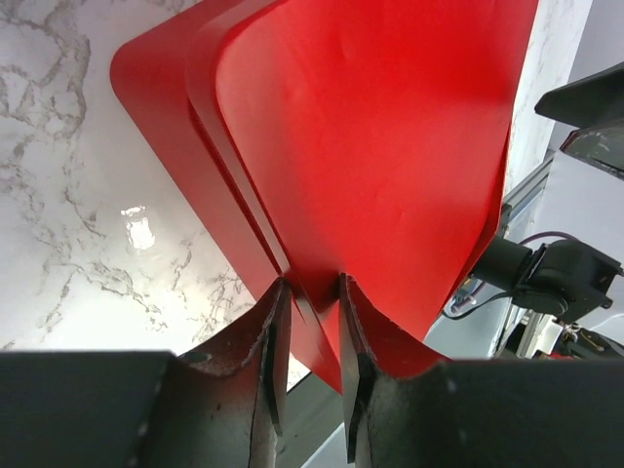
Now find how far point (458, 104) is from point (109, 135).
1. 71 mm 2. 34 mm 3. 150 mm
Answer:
3
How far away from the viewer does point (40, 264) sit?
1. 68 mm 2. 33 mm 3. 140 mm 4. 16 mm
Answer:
3
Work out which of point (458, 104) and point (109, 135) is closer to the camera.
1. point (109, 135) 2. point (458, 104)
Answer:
1
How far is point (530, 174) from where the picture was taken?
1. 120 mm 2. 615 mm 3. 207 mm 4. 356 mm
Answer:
2
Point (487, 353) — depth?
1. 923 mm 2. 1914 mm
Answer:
1
